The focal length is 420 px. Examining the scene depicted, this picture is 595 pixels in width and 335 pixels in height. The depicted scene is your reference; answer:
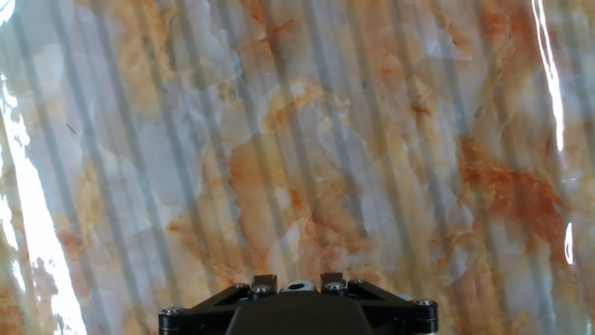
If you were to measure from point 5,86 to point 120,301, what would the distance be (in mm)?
245

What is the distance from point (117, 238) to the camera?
428 millimetres

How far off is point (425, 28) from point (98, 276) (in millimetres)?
411

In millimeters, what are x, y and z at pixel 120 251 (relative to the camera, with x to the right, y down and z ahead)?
(-184, 79, 429)

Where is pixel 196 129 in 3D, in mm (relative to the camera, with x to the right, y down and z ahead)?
(-104, -44, 419)

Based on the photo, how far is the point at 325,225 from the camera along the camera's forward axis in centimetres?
42.4

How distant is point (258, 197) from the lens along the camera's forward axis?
0.423 m

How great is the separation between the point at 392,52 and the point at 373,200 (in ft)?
0.480

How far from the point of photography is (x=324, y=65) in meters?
0.412

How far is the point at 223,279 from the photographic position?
43.0cm

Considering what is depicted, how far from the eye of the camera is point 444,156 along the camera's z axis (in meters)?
0.417

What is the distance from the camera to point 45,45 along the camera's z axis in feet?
1.358

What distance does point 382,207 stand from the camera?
42.2 centimetres

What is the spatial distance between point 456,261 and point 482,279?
0.033 m

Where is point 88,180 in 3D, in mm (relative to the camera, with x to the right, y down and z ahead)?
(-214, 7, 424)

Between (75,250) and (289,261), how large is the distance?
0.218m

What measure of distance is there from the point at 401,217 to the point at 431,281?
0.073 meters

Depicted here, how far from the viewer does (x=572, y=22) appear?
40.5cm
